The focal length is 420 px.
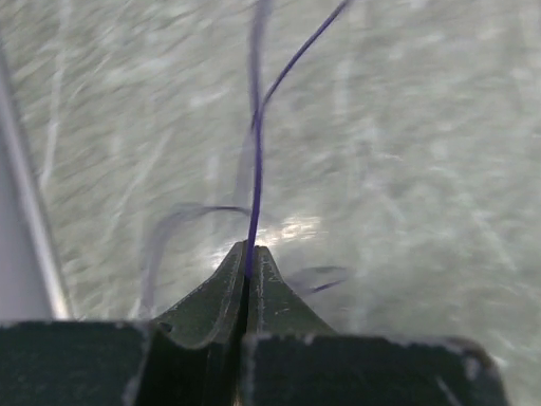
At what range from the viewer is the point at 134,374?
0.03 m

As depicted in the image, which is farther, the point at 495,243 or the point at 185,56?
the point at 185,56

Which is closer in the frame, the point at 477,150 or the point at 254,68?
the point at 477,150

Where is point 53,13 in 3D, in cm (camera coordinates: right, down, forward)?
(-17.5, -15.3, 33.1)

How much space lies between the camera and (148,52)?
0.32m

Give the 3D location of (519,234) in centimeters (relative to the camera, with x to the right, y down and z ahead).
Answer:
(16.5, 2.1, 27.2)

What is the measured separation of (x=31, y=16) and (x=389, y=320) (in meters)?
0.36

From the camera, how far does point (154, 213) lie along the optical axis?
29.6 cm

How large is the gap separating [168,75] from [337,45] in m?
0.13

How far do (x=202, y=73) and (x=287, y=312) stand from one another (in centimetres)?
26.1

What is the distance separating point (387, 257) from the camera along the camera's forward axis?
27.7cm

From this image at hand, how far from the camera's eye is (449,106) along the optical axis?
0.954ft

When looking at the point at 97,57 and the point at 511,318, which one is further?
the point at 97,57

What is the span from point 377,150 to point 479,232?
0.09m

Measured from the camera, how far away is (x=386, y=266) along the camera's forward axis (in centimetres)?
27.6

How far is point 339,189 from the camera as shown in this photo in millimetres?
287

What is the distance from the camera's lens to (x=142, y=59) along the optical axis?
0.32 metres
